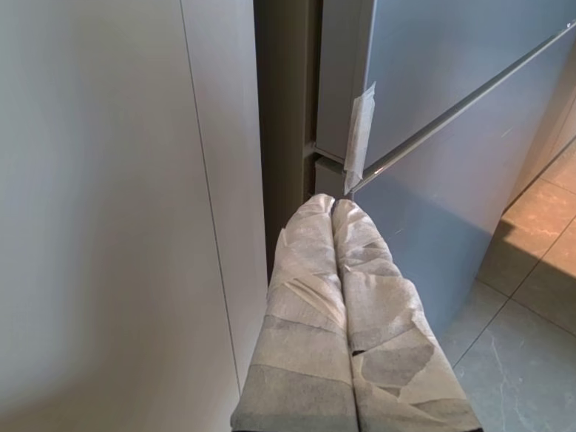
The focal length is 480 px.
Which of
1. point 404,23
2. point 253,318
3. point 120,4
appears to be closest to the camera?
point 120,4

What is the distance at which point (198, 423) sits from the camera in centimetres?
58.0

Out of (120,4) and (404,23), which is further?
(404,23)

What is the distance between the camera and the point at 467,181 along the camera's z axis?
2.360ft

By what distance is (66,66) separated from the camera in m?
0.26

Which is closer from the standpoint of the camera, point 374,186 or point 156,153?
point 156,153

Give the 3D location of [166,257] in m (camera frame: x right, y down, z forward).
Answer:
(-0.099, 0.034, 0.392)

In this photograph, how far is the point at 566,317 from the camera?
126.8 cm

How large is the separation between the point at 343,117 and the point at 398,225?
0.707 feet

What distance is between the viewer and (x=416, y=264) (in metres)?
0.71

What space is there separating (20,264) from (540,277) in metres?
1.41

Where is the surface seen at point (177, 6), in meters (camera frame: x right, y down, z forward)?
(-0.067, -0.126, 0.297)

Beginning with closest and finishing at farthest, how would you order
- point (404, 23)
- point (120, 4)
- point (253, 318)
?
point (120, 4), point (404, 23), point (253, 318)

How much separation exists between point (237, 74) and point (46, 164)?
154 mm

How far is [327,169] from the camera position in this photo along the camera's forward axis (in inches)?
17.74

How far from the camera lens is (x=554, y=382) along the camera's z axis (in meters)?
1.13

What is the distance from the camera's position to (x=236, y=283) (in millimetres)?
500

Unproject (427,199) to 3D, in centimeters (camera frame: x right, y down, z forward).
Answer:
(17.8, -2.0, 61.6)

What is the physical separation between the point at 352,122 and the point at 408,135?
4.50 inches

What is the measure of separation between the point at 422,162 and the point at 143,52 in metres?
0.34

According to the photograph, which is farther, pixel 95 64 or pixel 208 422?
pixel 208 422

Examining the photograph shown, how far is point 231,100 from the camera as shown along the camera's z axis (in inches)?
14.66

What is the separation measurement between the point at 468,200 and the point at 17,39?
0.68 m
